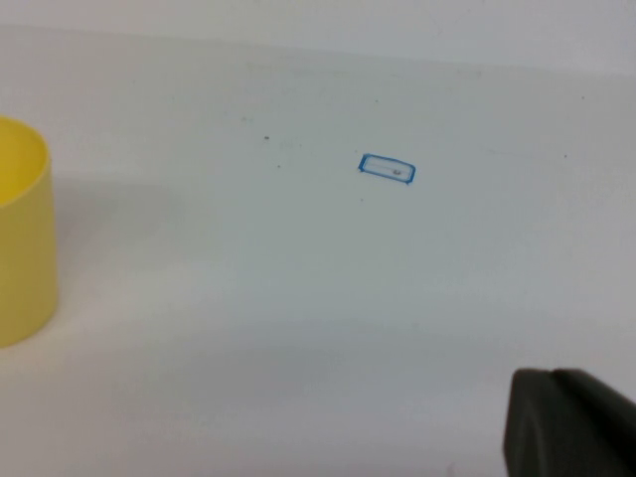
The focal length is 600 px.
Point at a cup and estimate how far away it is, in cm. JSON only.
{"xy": [21, 234], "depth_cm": 24.3}
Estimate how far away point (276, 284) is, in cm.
33.1
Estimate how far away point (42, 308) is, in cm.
28.6
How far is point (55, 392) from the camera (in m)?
0.269
